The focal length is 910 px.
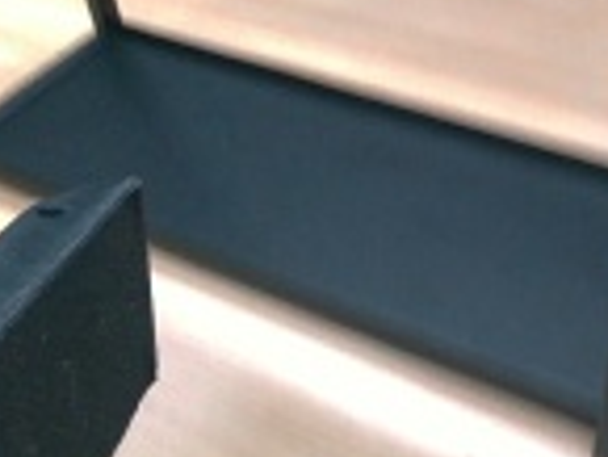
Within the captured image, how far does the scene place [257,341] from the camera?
302 mm

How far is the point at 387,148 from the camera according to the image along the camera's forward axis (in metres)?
0.34

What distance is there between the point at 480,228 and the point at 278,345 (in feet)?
0.26

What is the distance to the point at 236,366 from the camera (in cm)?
29.6

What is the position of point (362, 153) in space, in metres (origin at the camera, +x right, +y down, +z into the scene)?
(0.023, -0.029, 0.344)

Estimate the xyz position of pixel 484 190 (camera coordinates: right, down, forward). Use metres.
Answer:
(0.065, -0.014, 0.321)

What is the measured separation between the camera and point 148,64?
39.8 centimetres

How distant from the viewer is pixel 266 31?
1.426 ft

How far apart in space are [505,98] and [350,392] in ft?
0.52

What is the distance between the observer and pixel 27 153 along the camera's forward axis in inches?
14.37

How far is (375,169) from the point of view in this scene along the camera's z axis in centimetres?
33.6

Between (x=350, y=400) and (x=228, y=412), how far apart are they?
37 millimetres

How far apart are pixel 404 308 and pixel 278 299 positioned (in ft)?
0.15

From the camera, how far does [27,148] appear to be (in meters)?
0.37

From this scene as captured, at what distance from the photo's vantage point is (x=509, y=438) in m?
0.27

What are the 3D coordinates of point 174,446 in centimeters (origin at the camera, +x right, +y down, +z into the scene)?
(-3.7, 6.4, 28.0)

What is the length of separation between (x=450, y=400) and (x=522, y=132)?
132 millimetres

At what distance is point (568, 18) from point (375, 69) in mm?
97
